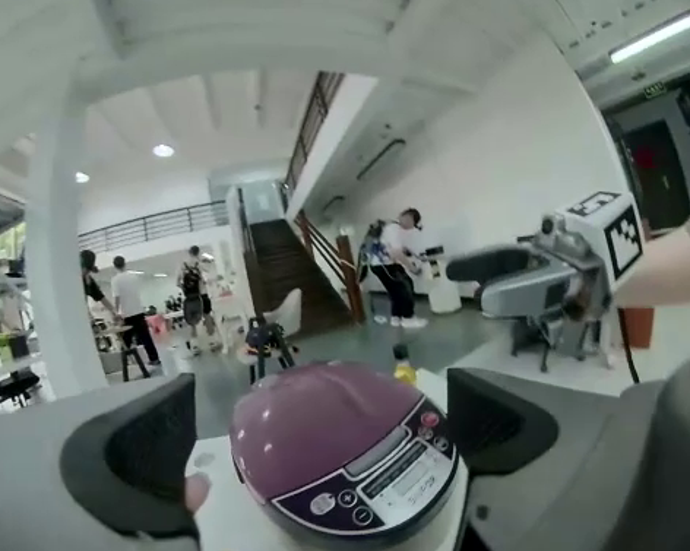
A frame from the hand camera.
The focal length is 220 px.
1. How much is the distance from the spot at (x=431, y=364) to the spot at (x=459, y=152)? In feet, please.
Just about 8.0 feet.
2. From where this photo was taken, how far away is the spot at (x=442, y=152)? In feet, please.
Roughly 8.5 feet from the viewpoint.
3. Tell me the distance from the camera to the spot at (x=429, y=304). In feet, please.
Roughly 10.8 feet from the viewpoint.
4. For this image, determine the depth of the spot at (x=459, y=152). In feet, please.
Roughly 7.8 feet.
